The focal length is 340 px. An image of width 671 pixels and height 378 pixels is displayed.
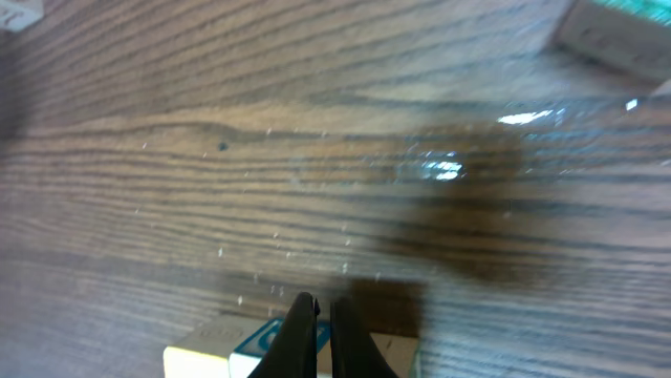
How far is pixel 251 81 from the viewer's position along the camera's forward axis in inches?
5.45

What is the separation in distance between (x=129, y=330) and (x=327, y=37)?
17.9 cm

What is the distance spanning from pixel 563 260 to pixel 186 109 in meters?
0.156

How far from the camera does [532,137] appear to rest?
0.102 metres

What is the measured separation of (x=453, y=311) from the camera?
115 mm

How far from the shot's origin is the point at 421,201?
0.116 meters

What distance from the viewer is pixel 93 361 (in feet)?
0.640

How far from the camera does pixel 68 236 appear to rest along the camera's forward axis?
7.64 inches

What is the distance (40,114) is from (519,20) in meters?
0.243

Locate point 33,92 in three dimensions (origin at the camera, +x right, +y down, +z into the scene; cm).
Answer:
(-17.4, -5.5, 19.5)

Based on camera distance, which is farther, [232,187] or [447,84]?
[232,187]

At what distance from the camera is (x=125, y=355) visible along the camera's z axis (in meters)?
0.184

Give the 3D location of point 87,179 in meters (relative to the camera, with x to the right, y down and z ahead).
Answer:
(-0.133, -0.005, 0.183)

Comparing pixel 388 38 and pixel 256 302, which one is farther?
pixel 256 302

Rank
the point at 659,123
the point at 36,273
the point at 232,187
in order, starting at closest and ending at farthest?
the point at 659,123, the point at 232,187, the point at 36,273

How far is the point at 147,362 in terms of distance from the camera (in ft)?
0.582

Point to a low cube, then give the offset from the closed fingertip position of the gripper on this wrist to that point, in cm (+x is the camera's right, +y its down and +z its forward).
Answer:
[225,347], offset (-3.9, 2.4, 3.0)

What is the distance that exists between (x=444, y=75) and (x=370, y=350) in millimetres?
87
